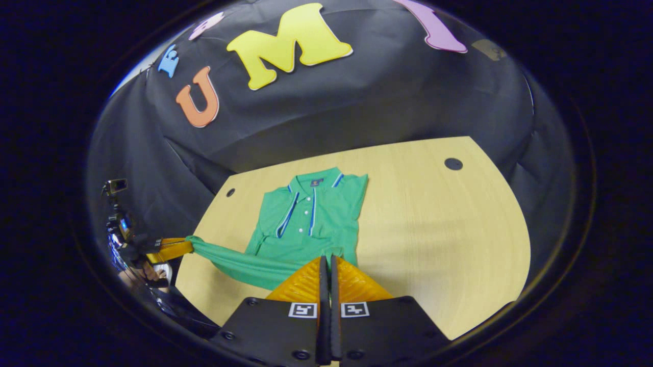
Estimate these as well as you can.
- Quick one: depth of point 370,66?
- 304 mm
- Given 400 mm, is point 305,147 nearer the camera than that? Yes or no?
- no
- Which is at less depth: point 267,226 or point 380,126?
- point 267,226
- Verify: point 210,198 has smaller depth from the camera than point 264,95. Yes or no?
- no
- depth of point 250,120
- 495 mm
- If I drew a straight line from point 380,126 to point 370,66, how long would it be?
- 219 mm
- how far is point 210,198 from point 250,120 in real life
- 615 mm
